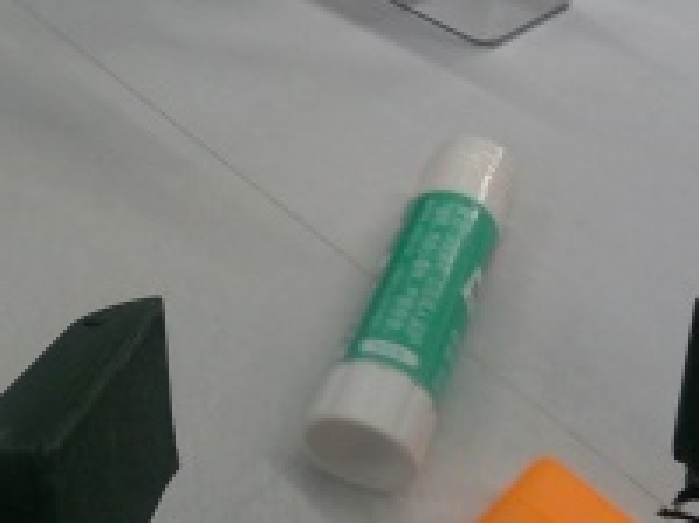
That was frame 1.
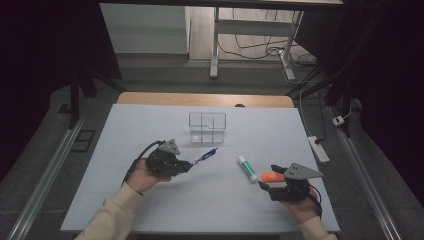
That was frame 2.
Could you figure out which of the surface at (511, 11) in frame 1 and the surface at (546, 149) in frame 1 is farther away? the surface at (511, 11) in frame 1
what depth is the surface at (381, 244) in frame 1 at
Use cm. 21.5 centimetres
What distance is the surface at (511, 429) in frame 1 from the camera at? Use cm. 17.2 centimetres
